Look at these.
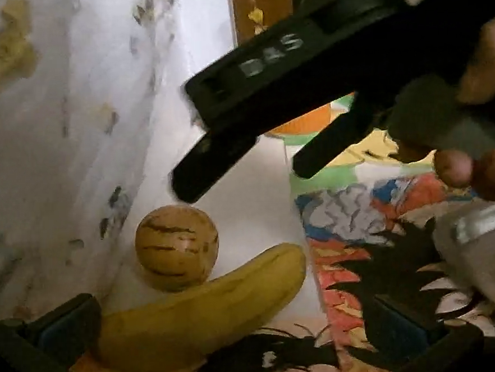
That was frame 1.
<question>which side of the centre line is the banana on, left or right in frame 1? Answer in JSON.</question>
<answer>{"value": "left"}</answer>
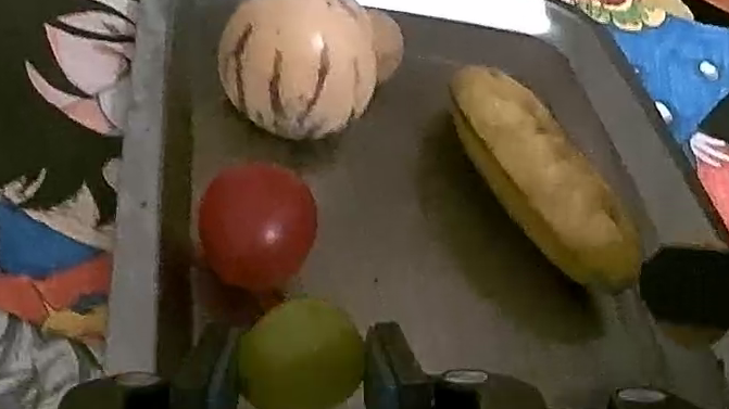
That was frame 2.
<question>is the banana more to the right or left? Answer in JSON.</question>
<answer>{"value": "right"}</answer>
